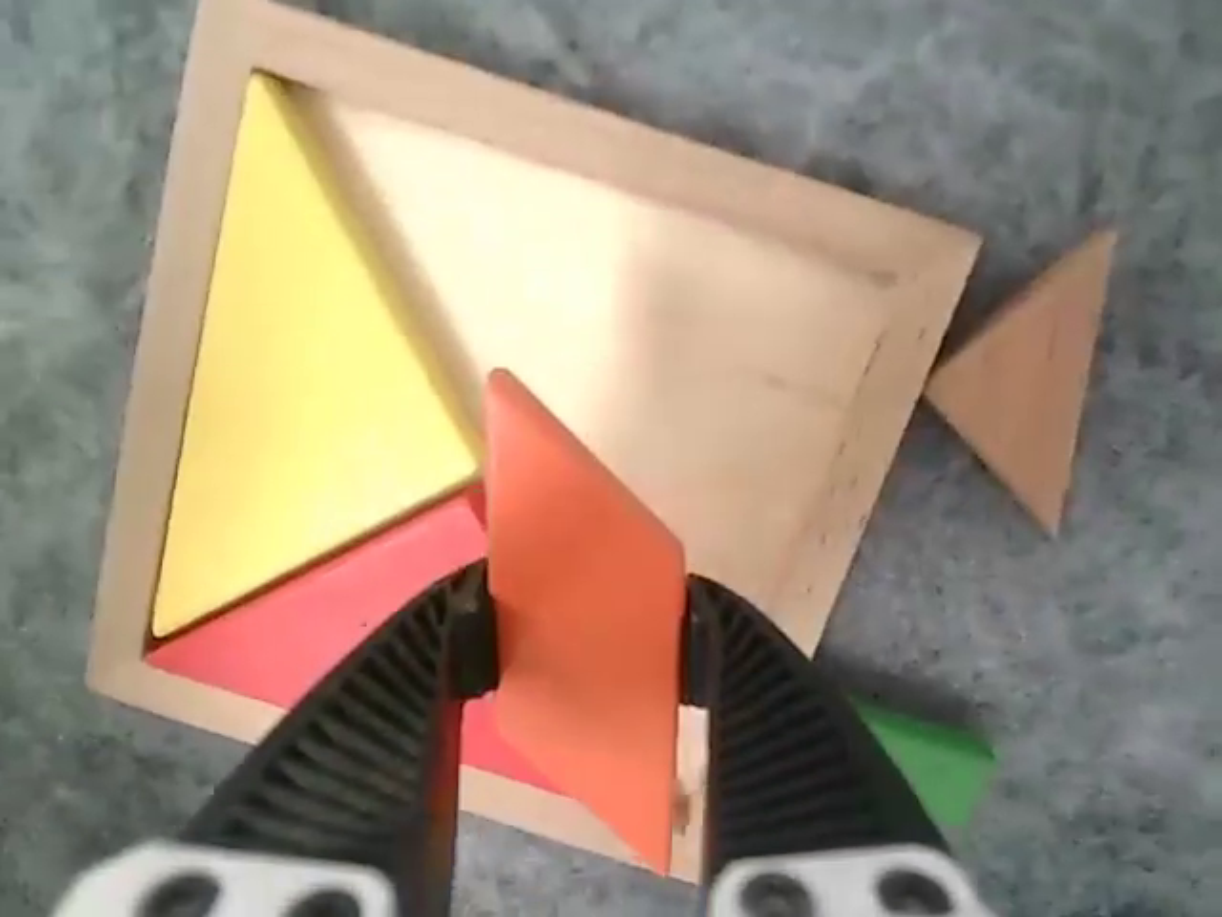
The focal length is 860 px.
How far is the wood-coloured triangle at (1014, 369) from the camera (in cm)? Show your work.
Real size ≈ 2.1 cm
Edge pixels: (949, 357), (1088, 383)
Size in pixels = √((1088 − 949)² + (383 − 357)²) = 141 px
Distance = focal length × real size / size in pixels = 860 × 2.1 / 141 = 12.8 cm
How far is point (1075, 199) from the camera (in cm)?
13.4
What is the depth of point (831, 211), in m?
0.131
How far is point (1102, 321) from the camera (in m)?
0.138
